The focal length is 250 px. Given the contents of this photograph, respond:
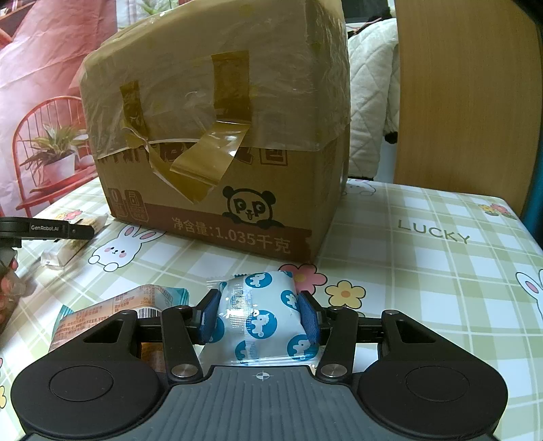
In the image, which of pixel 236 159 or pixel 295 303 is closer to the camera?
pixel 295 303

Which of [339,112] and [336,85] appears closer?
[336,85]

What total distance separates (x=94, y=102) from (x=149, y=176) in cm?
12.5

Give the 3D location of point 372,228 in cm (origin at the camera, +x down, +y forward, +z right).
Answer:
(-1.0, 27.2, 12.3)

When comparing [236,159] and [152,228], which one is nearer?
[236,159]

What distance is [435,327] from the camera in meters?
0.154

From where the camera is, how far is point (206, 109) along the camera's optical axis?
0.179 meters

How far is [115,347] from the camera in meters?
0.060

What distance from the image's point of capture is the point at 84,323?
12.8 centimetres

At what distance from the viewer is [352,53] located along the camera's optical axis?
0.601 m

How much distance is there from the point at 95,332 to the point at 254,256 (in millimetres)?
187

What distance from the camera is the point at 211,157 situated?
155 mm

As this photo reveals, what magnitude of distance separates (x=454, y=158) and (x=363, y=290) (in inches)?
17.04

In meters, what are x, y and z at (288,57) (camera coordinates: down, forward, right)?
(-0.119, 0.137, 0.016)

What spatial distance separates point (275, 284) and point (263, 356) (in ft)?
0.124

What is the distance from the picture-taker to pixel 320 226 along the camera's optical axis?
22.9cm

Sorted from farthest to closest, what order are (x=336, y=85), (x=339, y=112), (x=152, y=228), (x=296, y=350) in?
1. (x=152, y=228)
2. (x=339, y=112)
3. (x=336, y=85)
4. (x=296, y=350)

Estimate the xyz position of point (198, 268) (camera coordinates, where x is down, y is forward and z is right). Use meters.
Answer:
(0.030, 0.241, -0.065)

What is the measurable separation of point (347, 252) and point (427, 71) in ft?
1.473

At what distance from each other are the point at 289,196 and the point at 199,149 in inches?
3.09

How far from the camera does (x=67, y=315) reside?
0.135 metres

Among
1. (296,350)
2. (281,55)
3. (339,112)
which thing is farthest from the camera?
(339,112)

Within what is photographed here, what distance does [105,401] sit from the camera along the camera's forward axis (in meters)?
0.039
